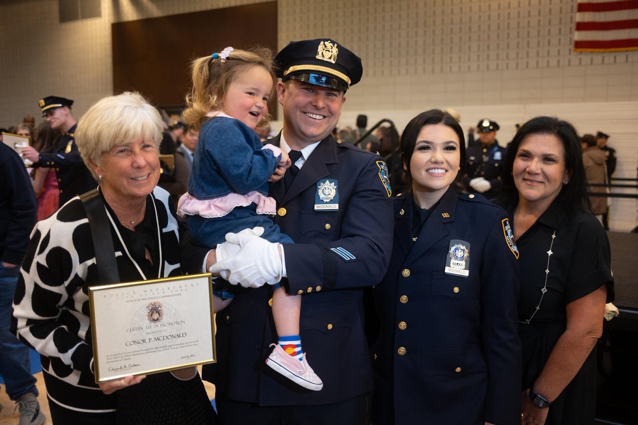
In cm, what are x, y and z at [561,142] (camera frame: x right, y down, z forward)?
(99, -29, 205)

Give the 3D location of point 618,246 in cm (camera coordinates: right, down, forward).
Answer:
(316, 36, 530)

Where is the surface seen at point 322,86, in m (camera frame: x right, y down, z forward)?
(0.01, -0.45, 1.79)

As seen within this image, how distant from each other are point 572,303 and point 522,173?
0.55 metres

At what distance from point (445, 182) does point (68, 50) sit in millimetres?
16993

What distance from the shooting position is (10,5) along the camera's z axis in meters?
16.7

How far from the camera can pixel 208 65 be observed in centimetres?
202

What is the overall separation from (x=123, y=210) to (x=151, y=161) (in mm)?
209

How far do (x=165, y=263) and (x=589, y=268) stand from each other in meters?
1.60

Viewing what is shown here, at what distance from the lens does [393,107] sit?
11.5 m

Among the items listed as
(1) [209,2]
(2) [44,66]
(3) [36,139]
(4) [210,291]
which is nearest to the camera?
(4) [210,291]

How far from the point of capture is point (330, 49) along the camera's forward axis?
181 cm

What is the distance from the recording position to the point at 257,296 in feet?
5.66

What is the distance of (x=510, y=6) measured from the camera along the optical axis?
10094mm

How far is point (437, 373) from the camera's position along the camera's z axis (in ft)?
6.03

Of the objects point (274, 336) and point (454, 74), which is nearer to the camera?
point (274, 336)

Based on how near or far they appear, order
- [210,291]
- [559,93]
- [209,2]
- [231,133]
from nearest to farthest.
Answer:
1. [210,291]
2. [231,133]
3. [559,93]
4. [209,2]

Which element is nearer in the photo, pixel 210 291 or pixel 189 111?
pixel 210 291

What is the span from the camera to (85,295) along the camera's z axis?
163 centimetres

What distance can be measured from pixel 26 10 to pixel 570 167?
18877mm

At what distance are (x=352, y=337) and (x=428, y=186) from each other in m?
0.65

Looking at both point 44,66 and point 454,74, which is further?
point 44,66

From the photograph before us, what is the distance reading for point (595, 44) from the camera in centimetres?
945
